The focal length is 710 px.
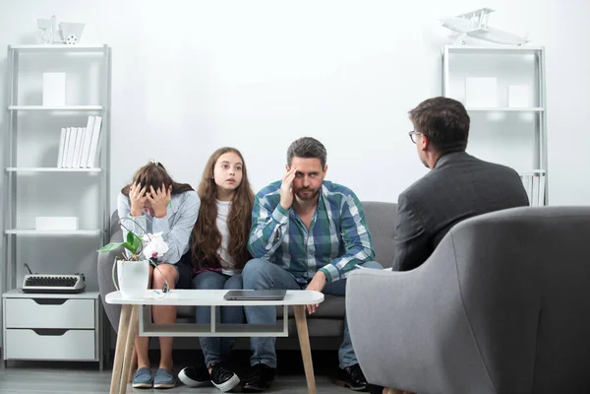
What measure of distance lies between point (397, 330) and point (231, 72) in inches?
100

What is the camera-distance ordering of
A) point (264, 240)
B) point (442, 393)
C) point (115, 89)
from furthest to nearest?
1. point (115, 89)
2. point (264, 240)
3. point (442, 393)

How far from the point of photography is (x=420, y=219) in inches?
83.6

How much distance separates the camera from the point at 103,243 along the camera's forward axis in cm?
398

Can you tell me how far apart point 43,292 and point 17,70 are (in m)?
1.34

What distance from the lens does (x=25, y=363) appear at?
3.87 metres

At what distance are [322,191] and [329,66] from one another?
111 cm

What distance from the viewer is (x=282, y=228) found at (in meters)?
3.33

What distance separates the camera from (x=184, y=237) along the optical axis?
3.51 metres

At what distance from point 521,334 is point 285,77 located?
2.75 meters

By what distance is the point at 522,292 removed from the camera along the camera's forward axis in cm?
183

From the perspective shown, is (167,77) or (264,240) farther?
(167,77)

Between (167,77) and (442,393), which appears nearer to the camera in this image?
(442,393)

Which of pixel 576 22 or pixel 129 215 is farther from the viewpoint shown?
pixel 576 22

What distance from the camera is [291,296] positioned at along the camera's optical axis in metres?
2.76

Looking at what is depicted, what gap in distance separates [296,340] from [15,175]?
1.91 m

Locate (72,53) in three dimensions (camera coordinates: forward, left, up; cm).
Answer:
(426, 133, 86)

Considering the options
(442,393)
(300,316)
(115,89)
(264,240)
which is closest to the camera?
(442,393)

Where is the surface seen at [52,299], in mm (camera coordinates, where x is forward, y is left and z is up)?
(3771, 1285, -545)

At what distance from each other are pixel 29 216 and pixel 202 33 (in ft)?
4.90

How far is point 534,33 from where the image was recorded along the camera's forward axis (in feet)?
14.2

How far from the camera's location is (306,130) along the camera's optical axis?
4281 mm

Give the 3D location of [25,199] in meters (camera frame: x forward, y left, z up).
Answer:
(4.23, 1.61, -0.01)
